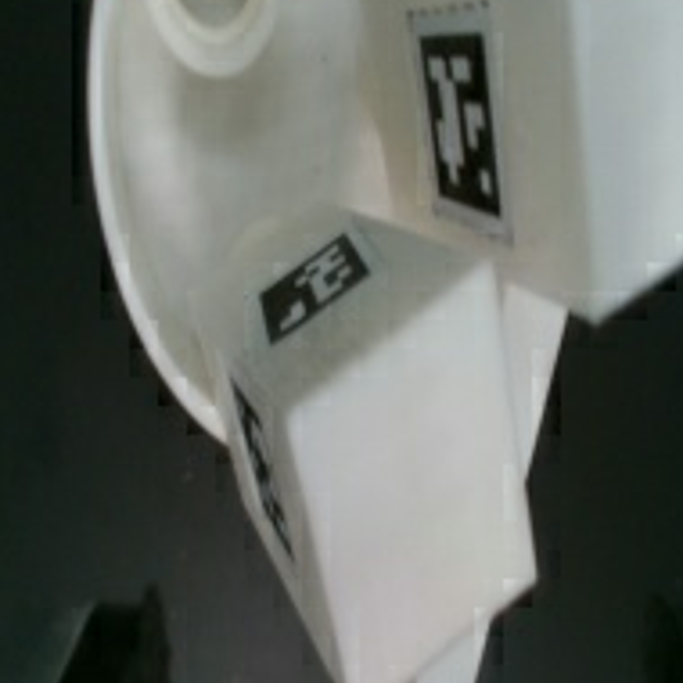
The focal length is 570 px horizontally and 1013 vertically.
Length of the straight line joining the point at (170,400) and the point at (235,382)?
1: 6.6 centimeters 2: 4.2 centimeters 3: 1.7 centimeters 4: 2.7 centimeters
1
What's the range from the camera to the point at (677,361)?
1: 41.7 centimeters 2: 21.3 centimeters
2
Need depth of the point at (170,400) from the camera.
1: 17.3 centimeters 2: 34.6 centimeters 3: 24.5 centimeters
1
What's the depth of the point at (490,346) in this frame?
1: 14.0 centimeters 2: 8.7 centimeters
2
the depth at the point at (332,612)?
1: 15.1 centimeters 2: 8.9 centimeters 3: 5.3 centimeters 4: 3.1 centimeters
2
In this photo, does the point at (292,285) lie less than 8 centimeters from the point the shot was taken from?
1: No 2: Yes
1
